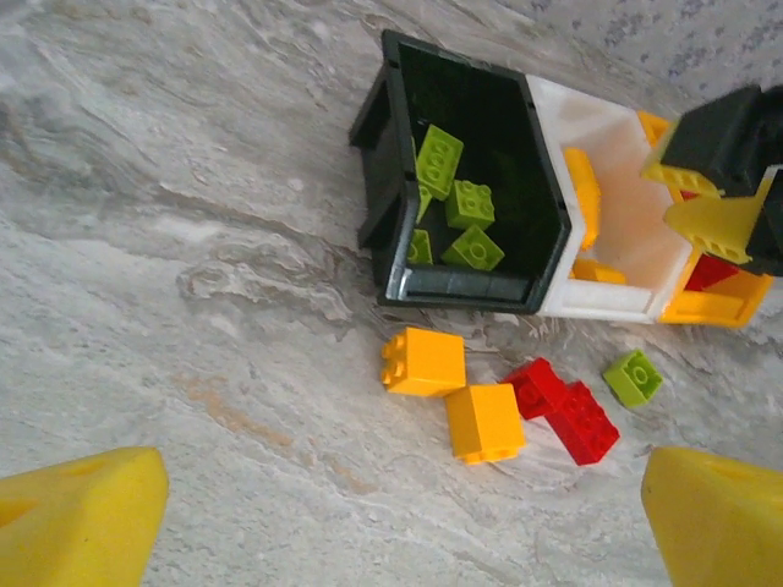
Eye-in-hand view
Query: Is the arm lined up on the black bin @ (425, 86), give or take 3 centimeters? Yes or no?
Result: no
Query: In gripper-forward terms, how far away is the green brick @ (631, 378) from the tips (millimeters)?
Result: Approx. 233 millimeters.
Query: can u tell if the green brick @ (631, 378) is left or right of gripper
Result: Right, that's it.
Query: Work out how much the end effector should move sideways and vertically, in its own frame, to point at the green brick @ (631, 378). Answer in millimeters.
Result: It's 174 millimeters right and 142 millimeters down in the gripper's frame.
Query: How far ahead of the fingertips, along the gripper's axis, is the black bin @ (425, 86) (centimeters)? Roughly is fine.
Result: Close to 32 centimeters.
